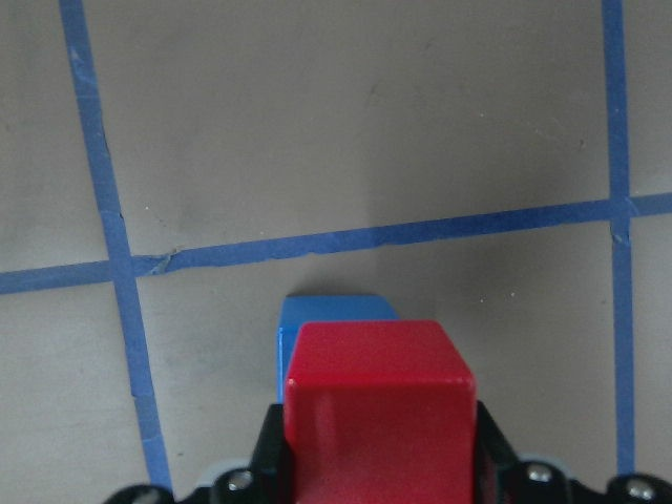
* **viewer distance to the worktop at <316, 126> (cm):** 22.0
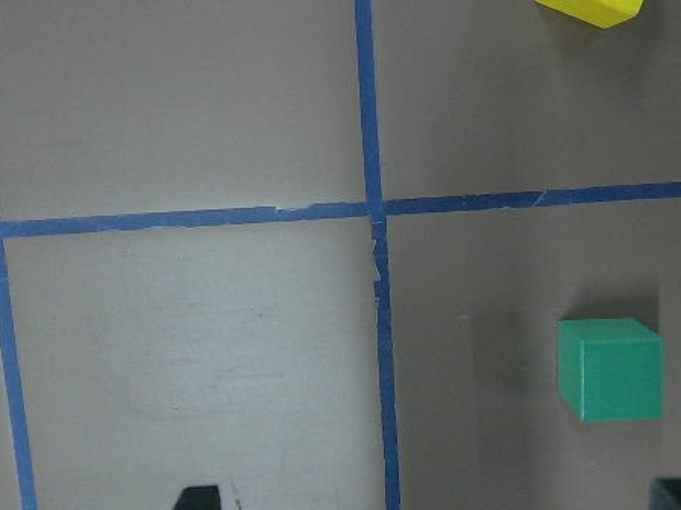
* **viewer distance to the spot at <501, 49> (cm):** 42.5
